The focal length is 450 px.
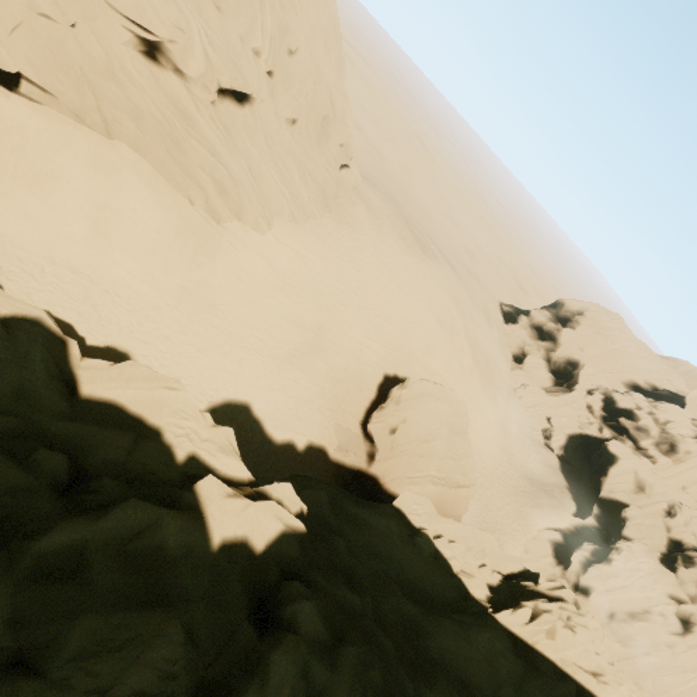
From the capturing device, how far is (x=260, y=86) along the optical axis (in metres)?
27.6

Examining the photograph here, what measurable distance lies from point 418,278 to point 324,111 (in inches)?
695

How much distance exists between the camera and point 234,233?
28.1 meters

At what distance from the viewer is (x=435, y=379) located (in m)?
40.0

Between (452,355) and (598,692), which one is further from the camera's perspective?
(452,355)

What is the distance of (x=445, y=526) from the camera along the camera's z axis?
18.4 metres

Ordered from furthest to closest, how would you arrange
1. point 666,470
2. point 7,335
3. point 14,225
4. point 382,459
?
point 666,470
point 382,459
point 14,225
point 7,335

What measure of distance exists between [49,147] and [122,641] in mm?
22294

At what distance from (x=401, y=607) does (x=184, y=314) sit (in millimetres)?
18110

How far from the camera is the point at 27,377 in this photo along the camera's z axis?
24.5ft

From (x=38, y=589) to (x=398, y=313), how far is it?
3572 cm

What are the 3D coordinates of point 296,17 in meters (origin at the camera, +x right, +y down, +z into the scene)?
(-3.16, -20.24, 28.88)

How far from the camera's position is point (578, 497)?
48.6 metres

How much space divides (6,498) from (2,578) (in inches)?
52.2

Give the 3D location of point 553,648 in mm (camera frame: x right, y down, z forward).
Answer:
(7129, 10452, 14961)

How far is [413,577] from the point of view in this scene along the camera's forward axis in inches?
587

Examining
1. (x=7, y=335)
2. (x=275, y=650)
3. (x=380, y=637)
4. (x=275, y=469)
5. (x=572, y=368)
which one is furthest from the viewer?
(x=572, y=368)

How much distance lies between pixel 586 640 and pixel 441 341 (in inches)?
1177

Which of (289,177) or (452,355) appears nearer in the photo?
(289,177)

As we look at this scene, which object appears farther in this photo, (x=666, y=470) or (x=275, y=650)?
(x=666, y=470)

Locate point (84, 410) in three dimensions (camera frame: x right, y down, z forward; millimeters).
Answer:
(-4556, 1086, 7740)

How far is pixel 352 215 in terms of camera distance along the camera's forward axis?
4088cm

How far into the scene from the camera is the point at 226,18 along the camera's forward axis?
24351mm
